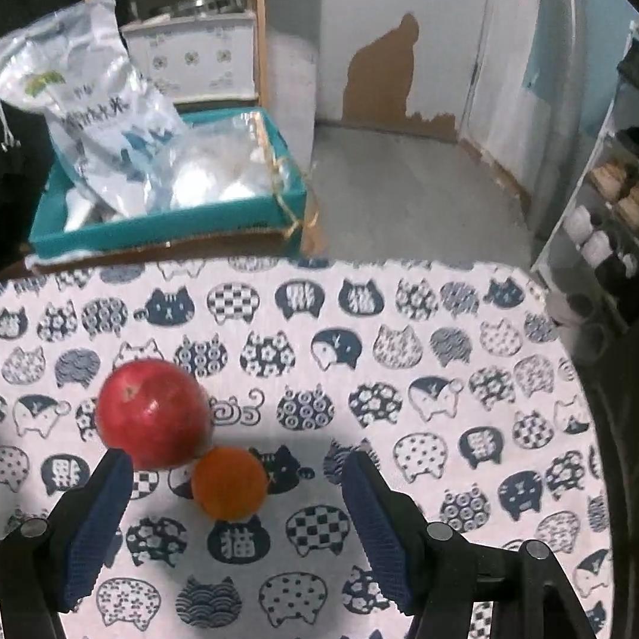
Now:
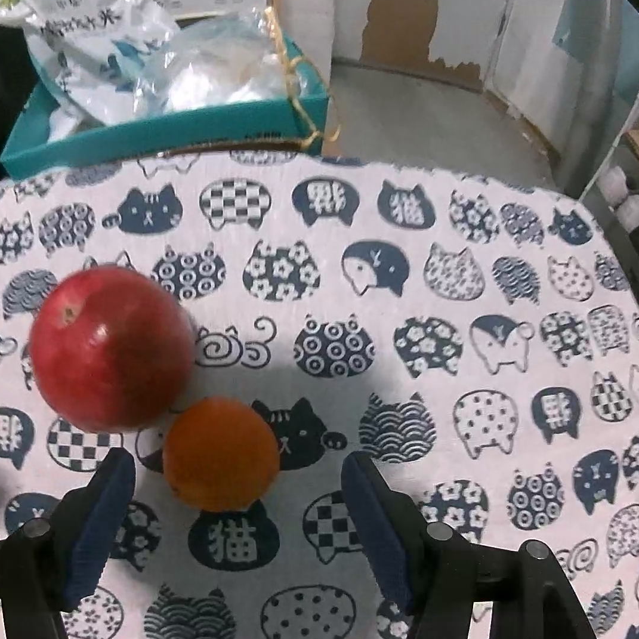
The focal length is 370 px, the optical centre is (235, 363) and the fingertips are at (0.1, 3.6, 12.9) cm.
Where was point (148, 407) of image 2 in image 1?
[182, 454]
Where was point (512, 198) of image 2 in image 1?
[452, 278]
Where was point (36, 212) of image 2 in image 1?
[77, 301]
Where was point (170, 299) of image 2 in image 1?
[192, 380]
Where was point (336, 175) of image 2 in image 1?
[308, 277]
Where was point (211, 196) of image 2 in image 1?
[215, 297]
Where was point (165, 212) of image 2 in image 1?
[181, 309]
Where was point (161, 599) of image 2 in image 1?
[188, 586]
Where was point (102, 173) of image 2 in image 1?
[130, 274]
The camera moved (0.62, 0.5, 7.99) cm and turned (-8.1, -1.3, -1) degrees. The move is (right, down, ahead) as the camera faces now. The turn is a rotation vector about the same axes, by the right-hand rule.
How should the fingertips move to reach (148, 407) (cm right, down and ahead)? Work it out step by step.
Match in image 1: (182, 454)
Lens distortion: small
With the camera's turn undone = (182, 454) rotated by (8.1, 1.3, 1) degrees = (191, 399)
Shift in x = 191 - 148 = 43 px
Pixels from centre = 191 - 235 = -44 px
Depth = (focal length * move right - pixels from centre * move ahead) / shift = (370 * 0.62 - (-44) * 7.99) / 43 = (229.4 - (-351.56)) / 43 = 580.96 / 43 = 13.5 cm
Right of the camera = (x - centre x) * depth / focal length = (148 - 235) * 13.5 / 370 = -3.2 cm
Down from the camera = (y - centre y) * depth / focal length = (407 - 363) * 13.5 / 370 = 1.6 cm
From the fingertips = (right, down, depth) - fingertips = (-3.2, 1.6, 13.5) - (0.1, 3.6, 12.9) = (-3.3, -2.0, 0.6) cm
Would the fingertips close on that exact spot? maybe
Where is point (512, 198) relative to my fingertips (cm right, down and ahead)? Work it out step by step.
Match in image 1: (452, 278)
Lens distortion: too large to triangulate
Depth by eye ≈ 18.8 cm
Right of the camera ≈ 19.8 cm
Down from the camera ≈ -11.8 cm
From the fingertips = (right, down, depth) - fingertips = (19.8, -11.8, 18.8) - (0.1, 3.6, 12.9) = (19.7, -15.4, 5.9) cm
Would the fingertips close on that exact spot? no
